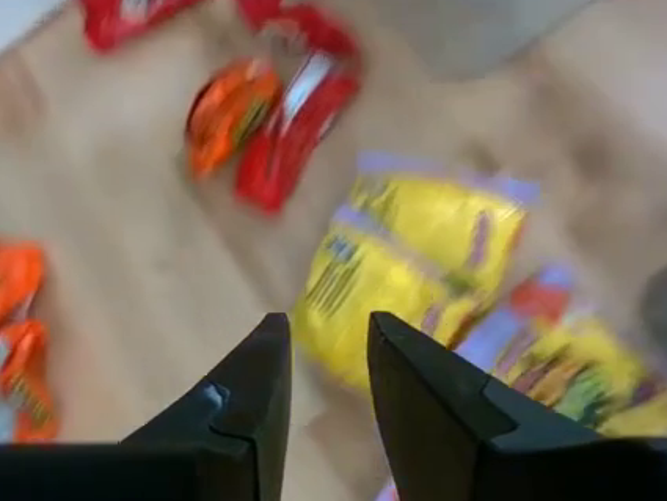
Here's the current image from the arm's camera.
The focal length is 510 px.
### Which one is closer to the lens, point (38, 71) or the yellow packet seen at (397, 264), in this image?
Comparing point (38, 71) with the yellow packet seen at (397, 264), the nearer to the camera is the yellow packet seen at (397, 264).

### Tell me: point (335, 280) or point (16, 10), which is nearer the camera?
Between point (335, 280) and point (16, 10), the one that comes first in depth is point (335, 280).

### How far away from the viewer does point (113, 104) sit? Measure in cm.
The z-distance from the camera to point (113, 104) is 28.6 centimetres.

### Which sits in front relative to the camera, point (61, 305) or point (404, 8)?
In the depth comparison of point (61, 305) and point (404, 8), the closer one is point (404, 8).

